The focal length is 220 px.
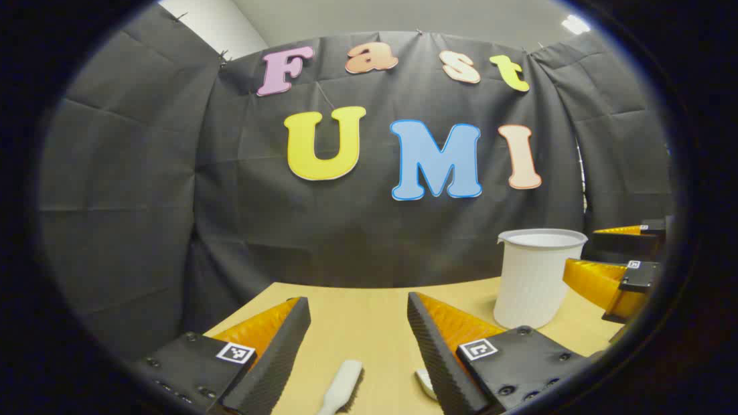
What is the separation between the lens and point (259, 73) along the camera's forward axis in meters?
0.747

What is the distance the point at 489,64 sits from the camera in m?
0.720

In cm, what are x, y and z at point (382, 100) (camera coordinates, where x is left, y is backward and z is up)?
(-5.6, -72.8, 46.7)

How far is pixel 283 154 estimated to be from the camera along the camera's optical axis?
742mm

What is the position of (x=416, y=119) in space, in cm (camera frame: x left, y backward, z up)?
(-18.1, -72.5, 37.0)

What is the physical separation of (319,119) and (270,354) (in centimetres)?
81.7

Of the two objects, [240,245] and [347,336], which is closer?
[347,336]

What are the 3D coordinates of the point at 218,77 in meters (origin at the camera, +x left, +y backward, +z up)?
(0.808, -0.736, 0.805)

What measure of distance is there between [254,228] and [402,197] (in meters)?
0.568

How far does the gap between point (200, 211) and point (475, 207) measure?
44.63 inches

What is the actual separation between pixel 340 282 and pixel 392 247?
0.238m

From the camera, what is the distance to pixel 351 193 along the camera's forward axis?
2.411 feet

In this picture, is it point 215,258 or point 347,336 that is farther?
point 215,258

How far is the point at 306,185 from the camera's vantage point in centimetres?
73.8

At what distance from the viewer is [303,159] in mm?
728

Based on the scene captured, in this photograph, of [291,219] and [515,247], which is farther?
[291,219]

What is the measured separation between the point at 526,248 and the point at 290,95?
3.249 ft

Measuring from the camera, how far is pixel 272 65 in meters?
0.746

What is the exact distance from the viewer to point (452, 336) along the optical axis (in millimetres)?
86

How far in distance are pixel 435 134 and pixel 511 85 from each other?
58.8cm

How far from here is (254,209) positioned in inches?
28.88
